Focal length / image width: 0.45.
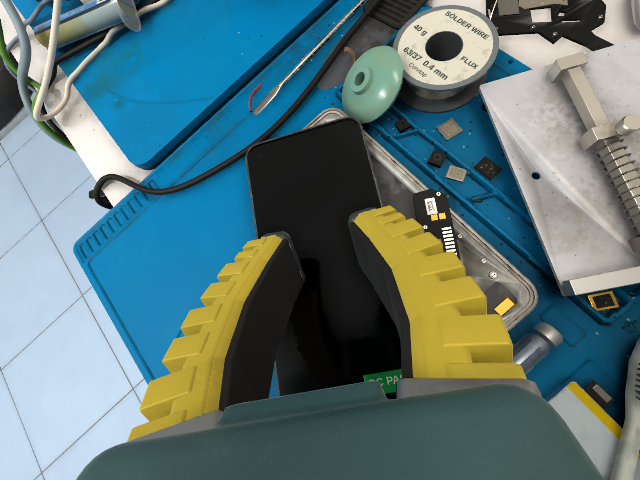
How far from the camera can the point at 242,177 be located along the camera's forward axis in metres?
0.204

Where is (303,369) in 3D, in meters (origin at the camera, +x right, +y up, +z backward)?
(-0.008, -0.066, -0.155)

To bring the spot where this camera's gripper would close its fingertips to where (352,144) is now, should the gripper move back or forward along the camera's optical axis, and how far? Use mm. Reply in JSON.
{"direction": "forward", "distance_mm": 39}

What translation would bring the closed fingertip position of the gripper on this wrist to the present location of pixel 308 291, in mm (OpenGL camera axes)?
(-9, -22, -24)

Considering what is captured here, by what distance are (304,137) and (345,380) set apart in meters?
0.140

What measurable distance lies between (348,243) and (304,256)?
1.01 inches

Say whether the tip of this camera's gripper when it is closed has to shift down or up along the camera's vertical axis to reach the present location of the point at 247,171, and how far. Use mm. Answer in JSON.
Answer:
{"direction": "up", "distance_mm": 49}

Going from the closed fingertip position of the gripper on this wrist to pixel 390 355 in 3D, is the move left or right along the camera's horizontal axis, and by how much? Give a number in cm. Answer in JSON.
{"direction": "right", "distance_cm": 3.2}

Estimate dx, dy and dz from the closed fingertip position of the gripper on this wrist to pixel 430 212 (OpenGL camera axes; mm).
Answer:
(57, 21, -23)

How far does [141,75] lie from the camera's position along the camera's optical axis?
0.772 ft

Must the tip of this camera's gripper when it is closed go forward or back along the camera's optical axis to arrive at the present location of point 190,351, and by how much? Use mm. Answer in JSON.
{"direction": "back", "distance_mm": 56}

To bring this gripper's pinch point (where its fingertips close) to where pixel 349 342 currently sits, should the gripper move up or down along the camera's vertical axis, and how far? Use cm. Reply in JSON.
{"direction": "down", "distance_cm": 4.6}

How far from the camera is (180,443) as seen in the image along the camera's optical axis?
0.050m

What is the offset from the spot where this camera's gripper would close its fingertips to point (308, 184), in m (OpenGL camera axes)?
(-0.009, 0.039, -0.039)

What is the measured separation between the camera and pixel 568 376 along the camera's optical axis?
14.3 centimetres

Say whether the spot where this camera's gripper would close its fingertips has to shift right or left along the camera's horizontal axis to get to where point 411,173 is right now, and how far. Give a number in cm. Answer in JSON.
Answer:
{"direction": "right", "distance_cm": 5.0}

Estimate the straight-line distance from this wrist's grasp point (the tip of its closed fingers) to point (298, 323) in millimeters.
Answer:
46

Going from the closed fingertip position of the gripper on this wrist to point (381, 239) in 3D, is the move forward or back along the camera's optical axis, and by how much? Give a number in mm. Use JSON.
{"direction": "back", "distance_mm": 32}

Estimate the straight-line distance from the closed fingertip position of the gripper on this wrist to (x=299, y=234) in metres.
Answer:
0.037

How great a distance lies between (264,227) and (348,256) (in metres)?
0.053
